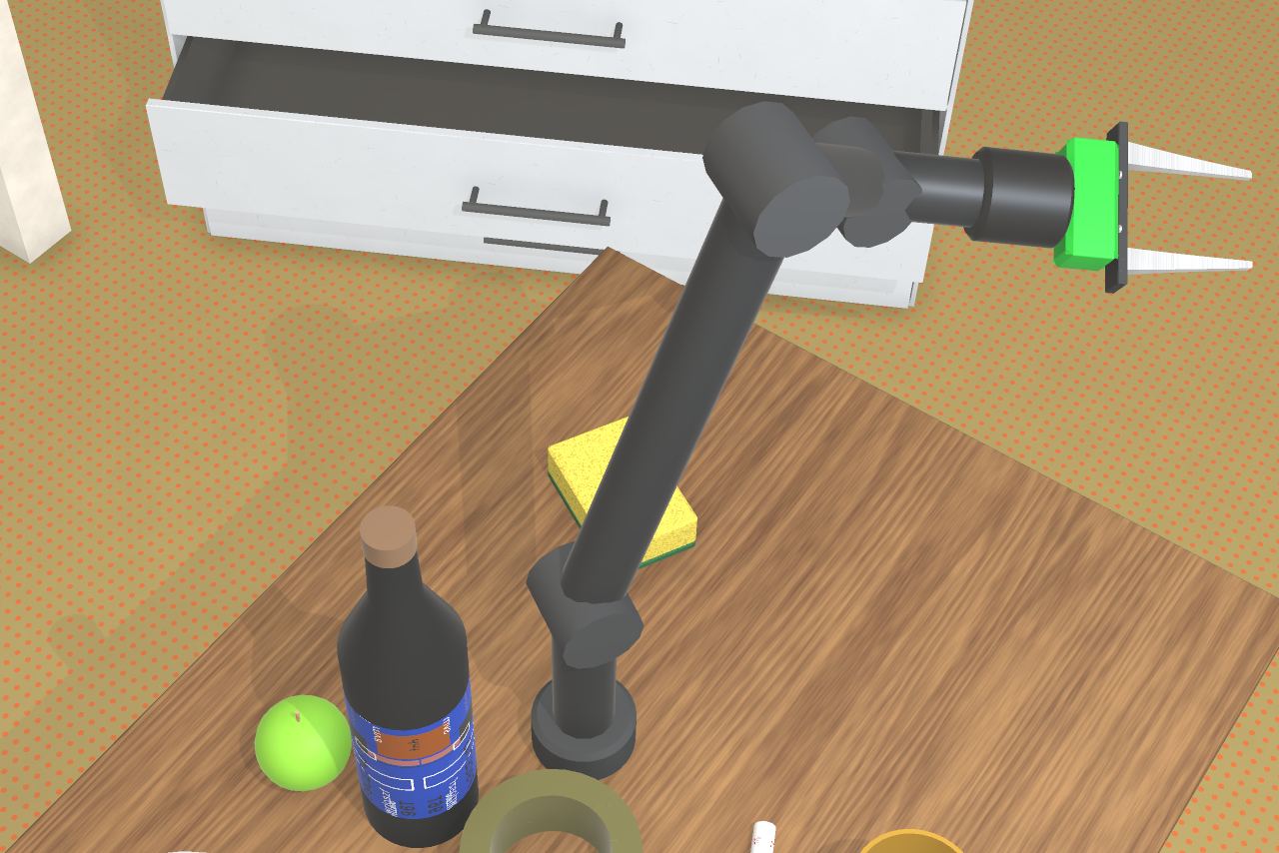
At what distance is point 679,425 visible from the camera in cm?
109.0

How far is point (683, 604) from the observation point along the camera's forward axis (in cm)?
141.8

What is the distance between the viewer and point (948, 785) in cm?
133.3

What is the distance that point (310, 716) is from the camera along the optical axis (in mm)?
1288

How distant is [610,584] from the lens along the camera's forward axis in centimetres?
118.0

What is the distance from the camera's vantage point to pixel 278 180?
229.7cm

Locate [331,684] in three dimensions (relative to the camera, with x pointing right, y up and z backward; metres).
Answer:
(-0.211, -0.177, -1.370)

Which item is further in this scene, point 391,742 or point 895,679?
point 895,679

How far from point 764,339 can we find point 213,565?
35.61 inches

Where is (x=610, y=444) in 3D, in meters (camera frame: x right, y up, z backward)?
(-0.022, -0.014, -1.463)

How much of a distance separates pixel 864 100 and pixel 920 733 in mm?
1058

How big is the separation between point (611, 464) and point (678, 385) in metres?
0.09

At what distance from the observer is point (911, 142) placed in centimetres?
244.6

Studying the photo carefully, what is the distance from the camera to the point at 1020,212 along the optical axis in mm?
1178

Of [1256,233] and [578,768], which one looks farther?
[1256,233]

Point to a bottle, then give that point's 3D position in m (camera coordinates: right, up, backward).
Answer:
[408, 693], at (-0.133, -0.154, -1.149)

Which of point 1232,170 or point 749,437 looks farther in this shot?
point 749,437

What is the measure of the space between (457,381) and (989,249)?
712mm
